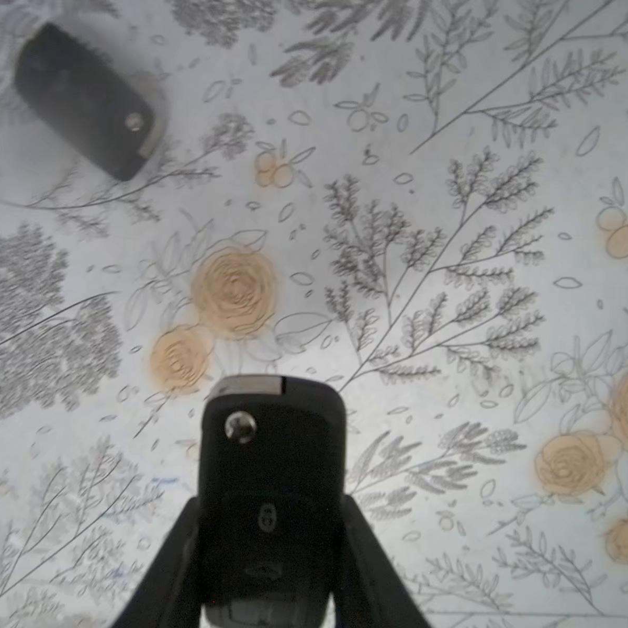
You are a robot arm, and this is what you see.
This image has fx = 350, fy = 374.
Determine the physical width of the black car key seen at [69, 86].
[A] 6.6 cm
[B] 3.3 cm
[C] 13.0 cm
B
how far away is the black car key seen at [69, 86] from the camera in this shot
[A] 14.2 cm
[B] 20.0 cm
A
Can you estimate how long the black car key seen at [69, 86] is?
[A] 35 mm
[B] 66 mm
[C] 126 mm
B
